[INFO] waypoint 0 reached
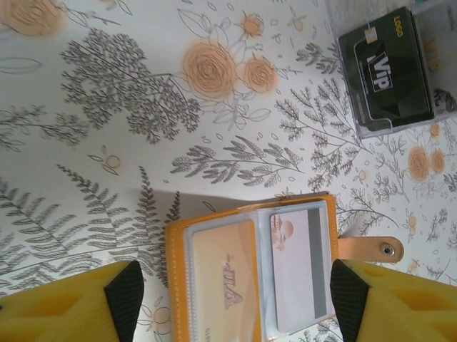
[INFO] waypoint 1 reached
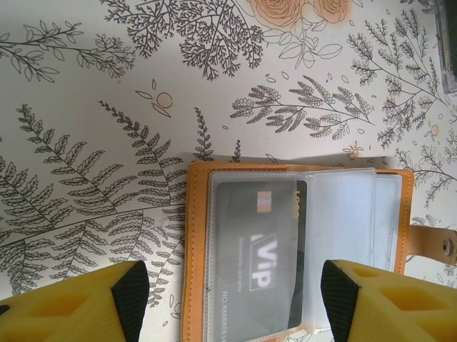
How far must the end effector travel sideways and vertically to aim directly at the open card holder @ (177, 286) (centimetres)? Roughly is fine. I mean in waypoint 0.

Correction is 3 cm left and 6 cm down.

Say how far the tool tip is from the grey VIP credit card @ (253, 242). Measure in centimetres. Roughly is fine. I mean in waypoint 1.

It's 5 cm.

